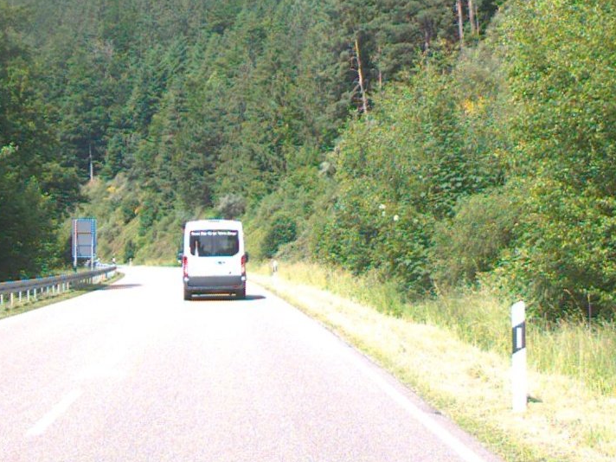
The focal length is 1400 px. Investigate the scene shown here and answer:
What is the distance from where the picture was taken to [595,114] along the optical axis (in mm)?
19874

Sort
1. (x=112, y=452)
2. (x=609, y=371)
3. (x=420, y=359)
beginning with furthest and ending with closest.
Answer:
(x=420, y=359) → (x=609, y=371) → (x=112, y=452)

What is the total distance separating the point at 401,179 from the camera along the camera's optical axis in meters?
38.4

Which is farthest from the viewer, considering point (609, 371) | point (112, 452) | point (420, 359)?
point (420, 359)

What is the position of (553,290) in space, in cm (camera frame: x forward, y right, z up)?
(2240, 391, -90)

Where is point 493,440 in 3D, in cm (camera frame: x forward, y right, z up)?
(1178, 155, -168)

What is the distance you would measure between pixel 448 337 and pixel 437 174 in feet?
37.2

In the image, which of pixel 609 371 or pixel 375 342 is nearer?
pixel 609 371

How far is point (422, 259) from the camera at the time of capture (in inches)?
1381

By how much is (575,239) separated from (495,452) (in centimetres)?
931

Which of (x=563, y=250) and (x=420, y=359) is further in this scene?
(x=563, y=250)

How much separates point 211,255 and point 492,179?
32.9 ft

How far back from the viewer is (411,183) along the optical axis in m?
37.2

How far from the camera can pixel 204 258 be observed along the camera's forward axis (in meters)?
43.6

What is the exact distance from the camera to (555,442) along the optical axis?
37.4 ft

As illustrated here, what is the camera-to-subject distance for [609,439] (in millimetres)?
11262

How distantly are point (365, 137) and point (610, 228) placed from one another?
18.8 metres

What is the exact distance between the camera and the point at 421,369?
17971mm

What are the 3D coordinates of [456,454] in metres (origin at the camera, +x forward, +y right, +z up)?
(10.87, 1.15, -1.66)

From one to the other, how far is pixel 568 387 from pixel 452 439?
13.8ft

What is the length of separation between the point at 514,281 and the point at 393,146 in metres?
10.9

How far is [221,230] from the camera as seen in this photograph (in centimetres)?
4356
